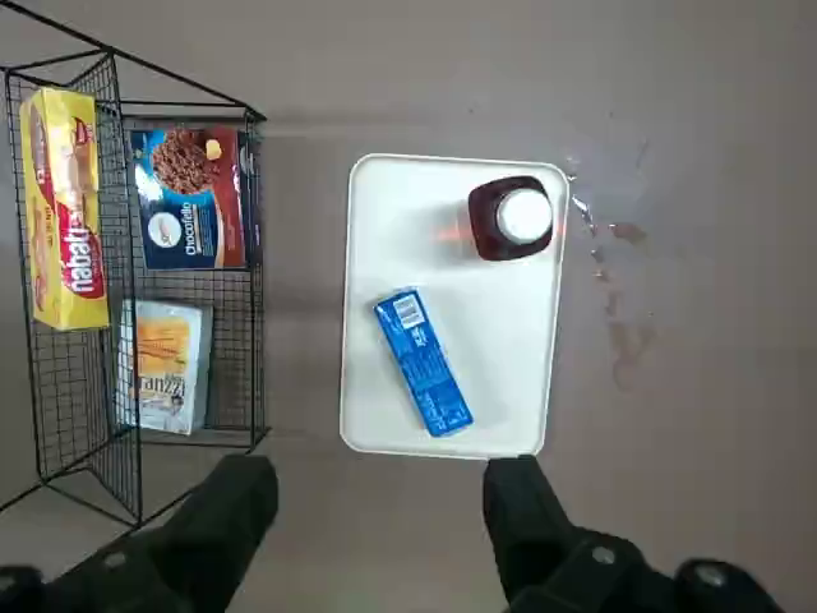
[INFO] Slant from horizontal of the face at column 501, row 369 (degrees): 0
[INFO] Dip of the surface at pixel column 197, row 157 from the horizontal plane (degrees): 1
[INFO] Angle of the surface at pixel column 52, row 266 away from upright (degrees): 54
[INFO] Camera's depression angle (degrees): 82
